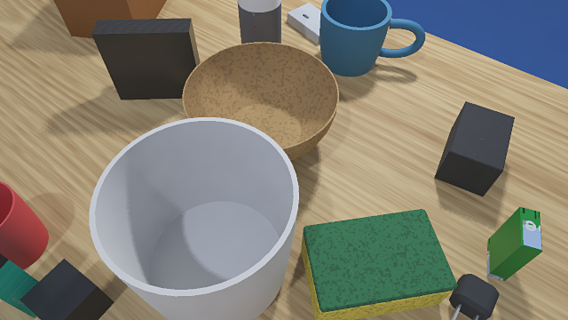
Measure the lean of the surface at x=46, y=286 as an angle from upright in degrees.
90 degrees

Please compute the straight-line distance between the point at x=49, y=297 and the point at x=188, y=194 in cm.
11.7 centimeters

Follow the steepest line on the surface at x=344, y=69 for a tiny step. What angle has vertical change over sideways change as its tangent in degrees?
79 degrees

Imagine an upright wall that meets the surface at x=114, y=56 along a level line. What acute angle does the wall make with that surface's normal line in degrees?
90 degrees

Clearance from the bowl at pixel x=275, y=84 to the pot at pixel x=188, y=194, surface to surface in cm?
0.7 centimeters

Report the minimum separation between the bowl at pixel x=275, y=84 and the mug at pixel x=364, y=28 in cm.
4.7 centimeters

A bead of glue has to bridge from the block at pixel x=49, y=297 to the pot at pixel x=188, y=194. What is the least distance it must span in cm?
2.3 centimeters

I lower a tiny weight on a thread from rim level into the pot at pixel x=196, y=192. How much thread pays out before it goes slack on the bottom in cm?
9.6 centimeters

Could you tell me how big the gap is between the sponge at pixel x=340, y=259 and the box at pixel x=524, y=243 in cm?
4.4 centimeters

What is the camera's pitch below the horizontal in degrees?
53 degrees

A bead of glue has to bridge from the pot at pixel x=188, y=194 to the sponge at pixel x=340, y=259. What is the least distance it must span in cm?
0.9 centimeters

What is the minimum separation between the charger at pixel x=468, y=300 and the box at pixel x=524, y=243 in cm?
1.6 centimeters

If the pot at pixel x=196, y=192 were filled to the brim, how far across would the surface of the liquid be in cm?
11.5 centimeters

